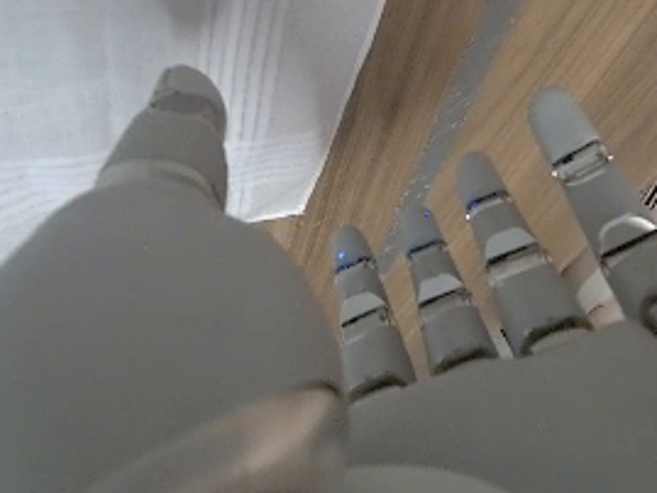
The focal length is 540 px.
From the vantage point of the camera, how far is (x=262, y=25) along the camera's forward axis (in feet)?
0.581

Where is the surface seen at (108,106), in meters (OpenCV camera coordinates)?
(-0.073, -0.043, 0.182)

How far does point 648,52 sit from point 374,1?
172 millimetres

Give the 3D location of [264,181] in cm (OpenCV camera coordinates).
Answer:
(-2.8, -2.7, 24.4)

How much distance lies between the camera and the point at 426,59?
0.713ft

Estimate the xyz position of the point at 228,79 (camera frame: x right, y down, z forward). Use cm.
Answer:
(-3.5, -5.4, 19.0)

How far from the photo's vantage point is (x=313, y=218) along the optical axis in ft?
0.932

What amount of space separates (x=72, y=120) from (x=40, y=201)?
3.9 centimetres

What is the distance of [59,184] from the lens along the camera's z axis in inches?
7.96

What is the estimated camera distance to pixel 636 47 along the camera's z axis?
263 millimetres

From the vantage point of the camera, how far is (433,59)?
0.219 meters

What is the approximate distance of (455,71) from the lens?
230mm

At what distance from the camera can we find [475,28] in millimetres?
213

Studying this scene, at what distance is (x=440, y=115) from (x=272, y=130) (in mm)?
84

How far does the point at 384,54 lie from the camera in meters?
0.207

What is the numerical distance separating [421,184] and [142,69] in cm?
16.6
